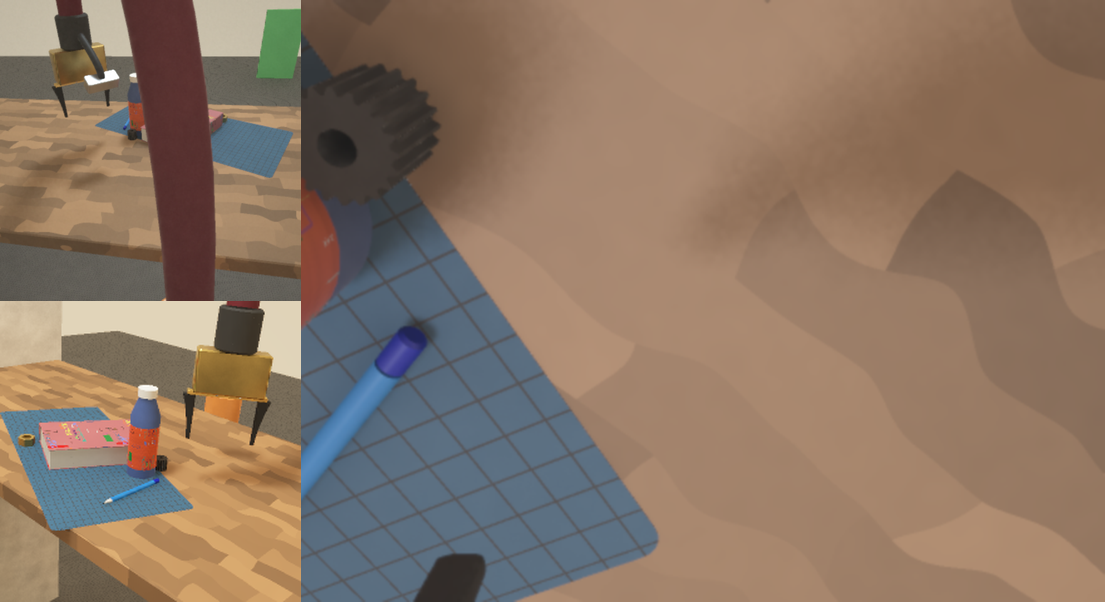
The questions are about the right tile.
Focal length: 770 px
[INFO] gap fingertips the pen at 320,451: 5.5 inches
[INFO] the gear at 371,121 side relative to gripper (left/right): left
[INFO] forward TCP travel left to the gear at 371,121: 2.2 inches
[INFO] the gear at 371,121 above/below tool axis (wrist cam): up by 2.0 inches
